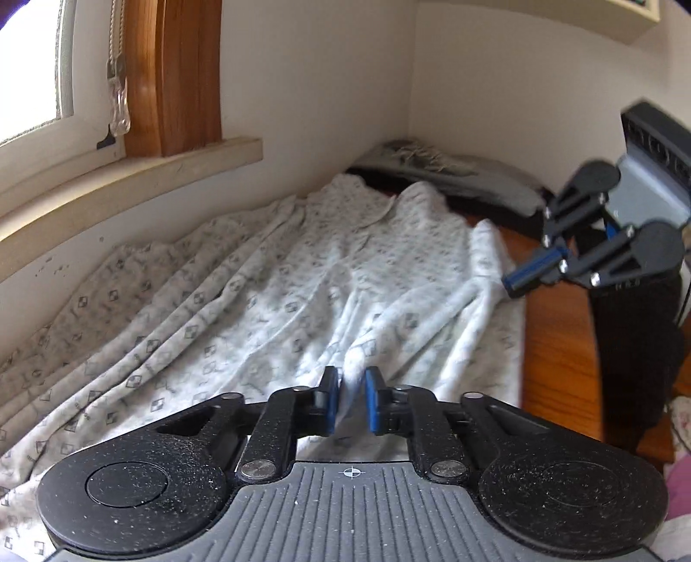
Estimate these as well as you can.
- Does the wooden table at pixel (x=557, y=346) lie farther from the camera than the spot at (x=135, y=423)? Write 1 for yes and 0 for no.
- 1
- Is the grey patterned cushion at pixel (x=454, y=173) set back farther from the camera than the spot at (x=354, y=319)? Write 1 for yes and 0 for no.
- 1
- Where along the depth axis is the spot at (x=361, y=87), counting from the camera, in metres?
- About 0.510 m
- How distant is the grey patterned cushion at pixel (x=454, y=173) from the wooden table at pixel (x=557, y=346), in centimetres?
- About 38.3 cm
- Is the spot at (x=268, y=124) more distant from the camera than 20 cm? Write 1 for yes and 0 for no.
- 1
